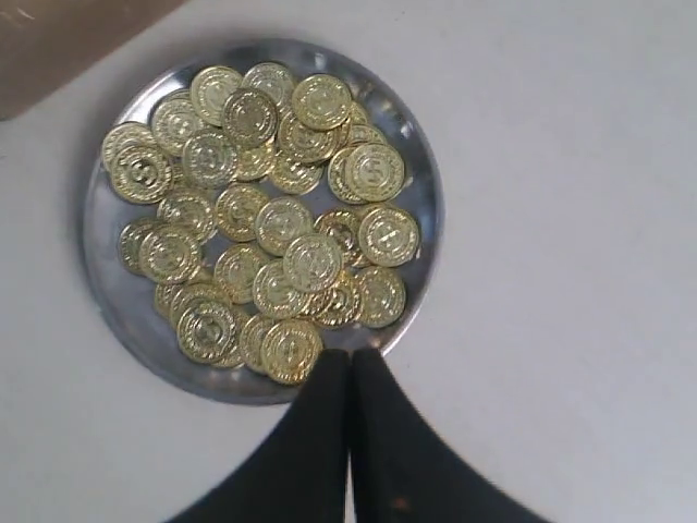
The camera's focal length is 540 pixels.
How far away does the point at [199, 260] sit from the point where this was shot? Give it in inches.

12.2 in

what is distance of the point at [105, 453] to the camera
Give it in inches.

12.1 in

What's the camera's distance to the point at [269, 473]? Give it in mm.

71 mm

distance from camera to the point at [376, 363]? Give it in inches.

4.3 in

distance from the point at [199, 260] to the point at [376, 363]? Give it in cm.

22.1 cm

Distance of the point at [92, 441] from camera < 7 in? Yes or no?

no

